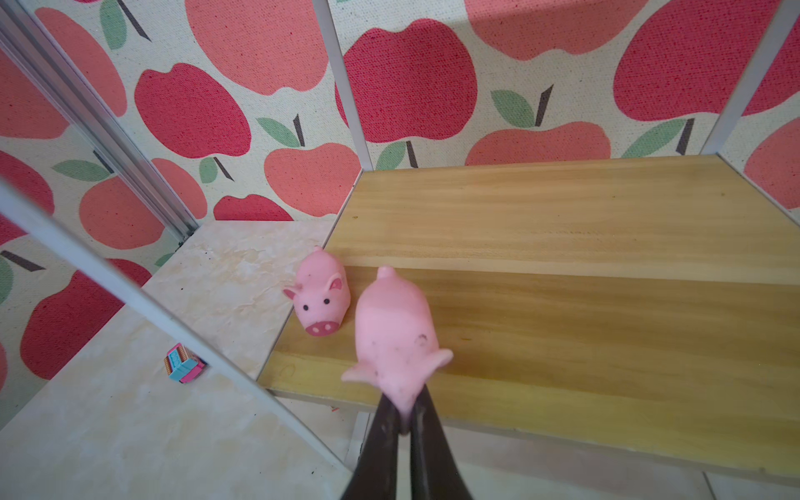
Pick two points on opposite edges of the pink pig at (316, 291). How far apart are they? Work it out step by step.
Actual span: about 3.4 cm
Edge pixels: (295, 277), (346, 311)
Span in pixels = sqrt((346 - 295)^2 + (311 - 277)^2) = 61 px
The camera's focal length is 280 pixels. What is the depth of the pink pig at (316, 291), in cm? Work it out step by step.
Distance from the camera = focal length * actual span / span in pixels = 280 * 3.4 / 61 = 15.6 cm
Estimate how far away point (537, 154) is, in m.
0.385
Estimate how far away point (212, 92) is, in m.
0.408
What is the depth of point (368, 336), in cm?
9.0
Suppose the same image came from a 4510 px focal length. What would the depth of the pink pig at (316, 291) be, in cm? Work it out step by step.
Distance from the camera = focal length * actual span / span in pixels = 4510 * 3.4 / 61 = 251.4 cm
